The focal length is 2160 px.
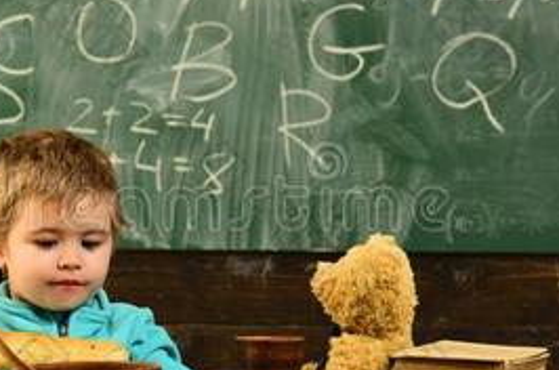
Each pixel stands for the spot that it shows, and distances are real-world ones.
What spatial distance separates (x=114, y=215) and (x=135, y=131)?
170cm

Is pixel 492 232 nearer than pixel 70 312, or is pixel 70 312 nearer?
pixel 70 312

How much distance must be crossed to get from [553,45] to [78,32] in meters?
1.08

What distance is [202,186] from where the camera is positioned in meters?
4.87

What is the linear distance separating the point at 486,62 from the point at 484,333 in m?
0.60

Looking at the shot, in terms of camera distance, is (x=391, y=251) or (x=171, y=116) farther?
(x=171, y=116)

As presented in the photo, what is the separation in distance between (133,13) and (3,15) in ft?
1.00

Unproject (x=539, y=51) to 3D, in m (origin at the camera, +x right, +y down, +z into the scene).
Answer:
(0.57, -0.30, 4.78)

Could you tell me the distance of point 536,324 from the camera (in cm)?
478

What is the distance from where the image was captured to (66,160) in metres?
3.16

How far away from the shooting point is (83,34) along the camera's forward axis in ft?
16.2

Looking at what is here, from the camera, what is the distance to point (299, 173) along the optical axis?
484 cm

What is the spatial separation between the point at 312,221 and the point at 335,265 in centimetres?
220

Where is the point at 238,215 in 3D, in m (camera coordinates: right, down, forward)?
(-0.09, 0.07, 4.86)

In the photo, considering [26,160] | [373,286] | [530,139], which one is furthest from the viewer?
[530,139]

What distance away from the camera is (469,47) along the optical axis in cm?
480

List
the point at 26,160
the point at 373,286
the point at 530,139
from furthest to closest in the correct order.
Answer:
the point at 530,139 > the point at 26,160 > the point at 373,286

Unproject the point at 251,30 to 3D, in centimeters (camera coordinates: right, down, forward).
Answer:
(-6, -35, 487)

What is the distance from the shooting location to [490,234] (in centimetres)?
479

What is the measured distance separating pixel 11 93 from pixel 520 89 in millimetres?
1161

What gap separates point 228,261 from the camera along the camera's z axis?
487cm

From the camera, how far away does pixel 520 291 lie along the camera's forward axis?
478 centimetres

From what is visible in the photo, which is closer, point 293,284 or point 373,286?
point 373,286
